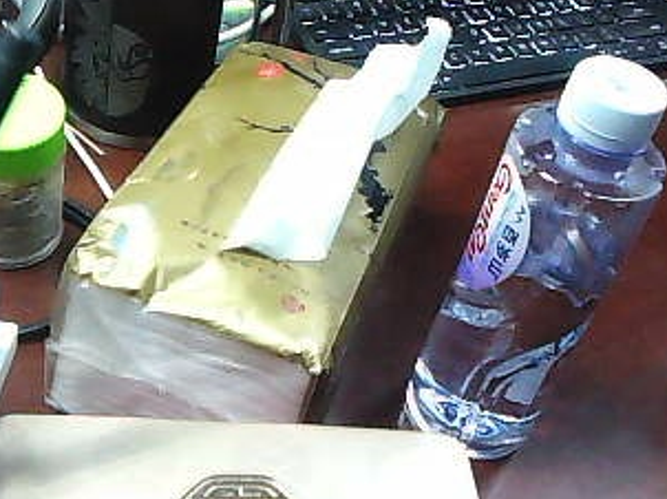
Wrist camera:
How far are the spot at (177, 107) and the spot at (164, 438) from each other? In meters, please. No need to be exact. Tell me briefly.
About 0.27 m apart.
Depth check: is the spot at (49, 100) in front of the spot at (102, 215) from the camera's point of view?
no
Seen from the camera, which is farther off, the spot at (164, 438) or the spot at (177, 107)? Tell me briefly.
The spot at (177, 107) lies farther out.
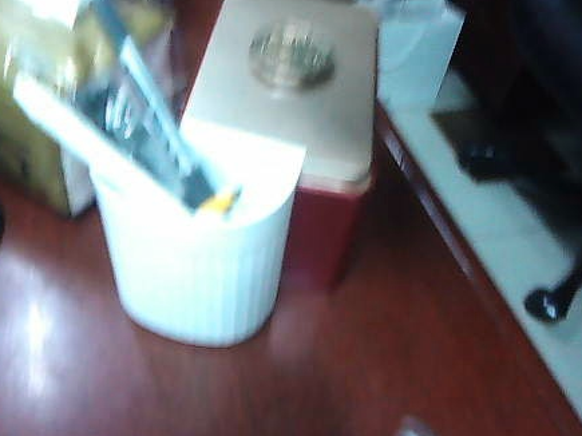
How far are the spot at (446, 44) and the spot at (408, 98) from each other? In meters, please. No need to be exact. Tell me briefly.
About 0.17 m apart.
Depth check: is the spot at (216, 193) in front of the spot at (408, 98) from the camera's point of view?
yes
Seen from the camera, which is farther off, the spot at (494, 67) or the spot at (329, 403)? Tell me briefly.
The spot at (494, 67) lies farther out.
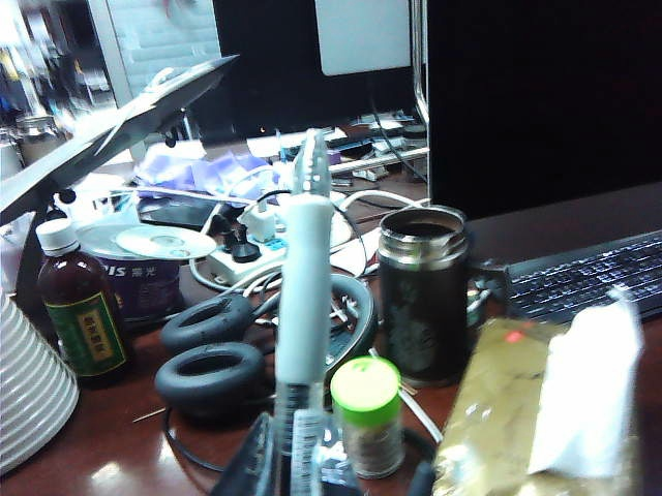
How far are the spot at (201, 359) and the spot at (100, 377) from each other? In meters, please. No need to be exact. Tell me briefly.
About 0.13 m apart.
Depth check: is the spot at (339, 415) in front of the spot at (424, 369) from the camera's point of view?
yes
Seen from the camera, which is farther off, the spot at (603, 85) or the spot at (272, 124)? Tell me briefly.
The spot at (272, 124) lies farther out.
